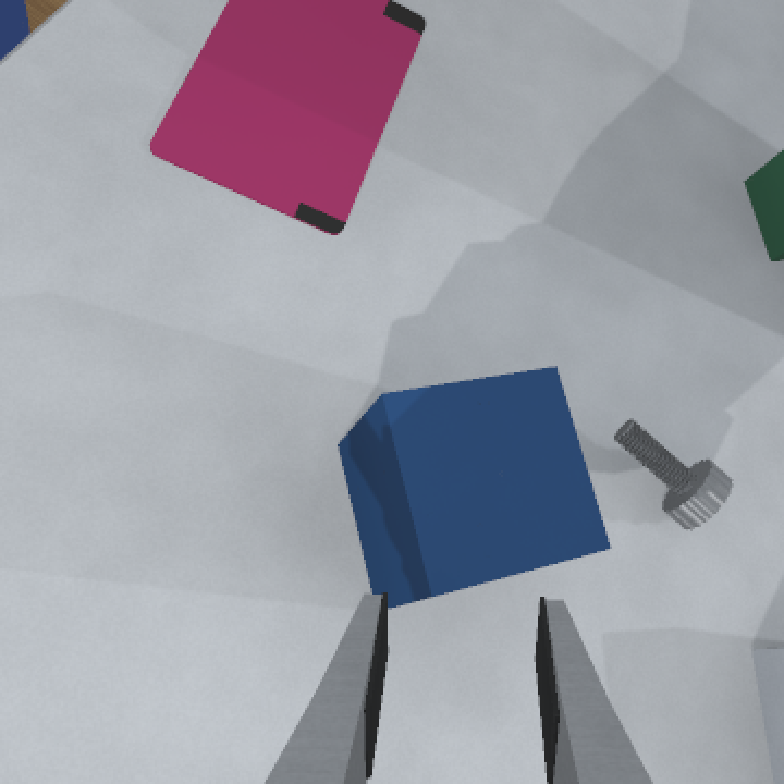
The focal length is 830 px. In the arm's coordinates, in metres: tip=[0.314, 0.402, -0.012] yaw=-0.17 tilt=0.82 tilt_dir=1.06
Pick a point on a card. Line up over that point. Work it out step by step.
Card: pixel (292, 101)
Where the gripper would land if lowered vertically: (389, 637)
Offset right in the picture: about -0.037 m
Offset up in the picture: about 0.144 m
Picture right, in the arm's axes = (cos(yaw), sin(yaw)) = (cos(-0.17), sin(-0.17)) = (0.986, -0.169)
Picture up, in the arm's axes = (-sin(yaw), cos(yaw)) = (0.169, 0.986)
Move = offset right * picture right + offset up * picture up = -0.037 * (0.986, -0.169) + 0.144 * (0.169, 0.986) = (-0.012, 0.148) m
New position = tip + move = (0.314, 0.402) + (-0.012, 0.148) = (0.302, 0.550) m
Length of the move = sqrt((-0.012)^2 + 0.148^2) = 0.148 m
Lined up before moving (within 0.02 m)? 0.148 >= 0.02, so no
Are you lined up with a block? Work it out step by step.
Block: pixel (469, 484)
Where the gripper would land if lowered vertically: (389, 637)
Offset right in the picture: about 0.004 m
Offset up in the picture: about 0.029 m
Picture right, in the arm's axes = (cos(yaw), sin(yaw)) = (cos(-0.17), sin(-0.17)) = (0.986, -0.169)
Picture up, in the arm's axes = (-sin(yaw), cos(yaw)) = (0.169, 0.986)
Move = offset right * picture right + offset up * picture up = 0.004 * (0.986, -0.169) + 0.029 * (0.169, 0.986) = (0.009, 0.028) m
New position = tip + move = (0.314, 0.402) + (0.009, 0.028) = (0.323, 0.430) m
Length of the move = sqrt(0.009^2 + 0.028^2) = 0.029 m
Lined up (within 0.02 m)? 0.029 >= 0.02, so no
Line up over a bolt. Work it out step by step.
Bolt: pixel (687, 486)
Where the gripper would land if lowered vertically: (389, 637)
Offset right in the picture: about 0.079 m
Offset up in the picture: about 0.043 m
Picture right, in the arm's axes = (cos(yaw), sin(yaw)) = (cos(-0.17), sin(-0.17)) = (0.986, -0.169)
Picture up, in the arm's axes = (-sin(yaw), cos(yaw)) = (0.169, 0.986)
Move = offset right * picture right + offset up * picture up = 0.079 * (0.986, -0.169) + 0.043 * (0.169, 0.986) = (0.085, 0.029) m
New position = tip + move = (0.314, 0.402) + (0.085, 0.029) = (0.399, 0.431) m
Length of the move = sqrt(0.085^2 + 0.029^2) = 0.090 m
Lined up before moving (within 0.02 m)? 0.090 >= 0.02, so no
